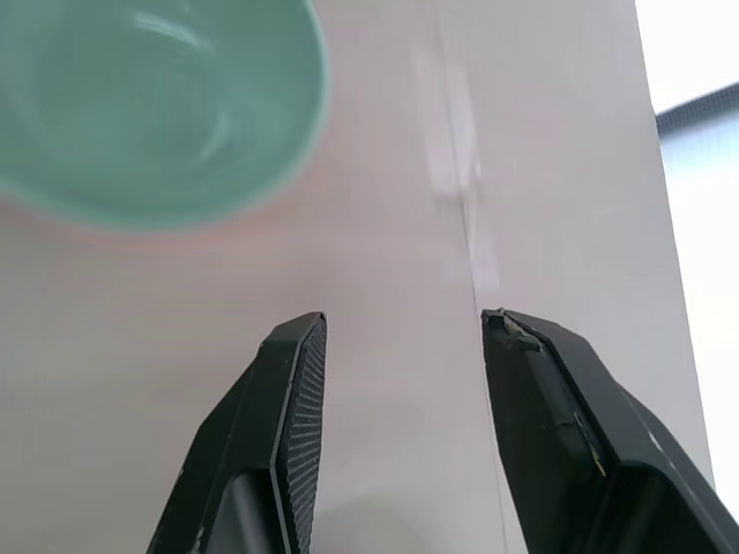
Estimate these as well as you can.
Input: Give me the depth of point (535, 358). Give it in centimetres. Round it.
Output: roughly 7 cm
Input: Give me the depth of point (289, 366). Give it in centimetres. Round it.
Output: roughly 7 cm
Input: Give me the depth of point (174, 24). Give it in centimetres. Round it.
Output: roughly 19 cm
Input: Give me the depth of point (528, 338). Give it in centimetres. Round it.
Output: roughly 8 cm
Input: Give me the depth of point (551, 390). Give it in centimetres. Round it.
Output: roughly 7 cm
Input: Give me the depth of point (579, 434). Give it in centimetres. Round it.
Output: roughly 6 cm
